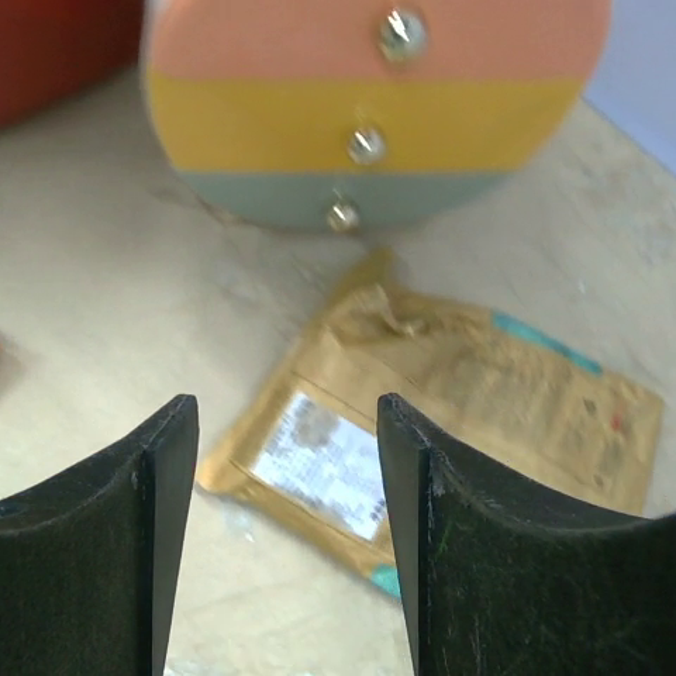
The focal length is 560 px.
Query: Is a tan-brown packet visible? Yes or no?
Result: Yes
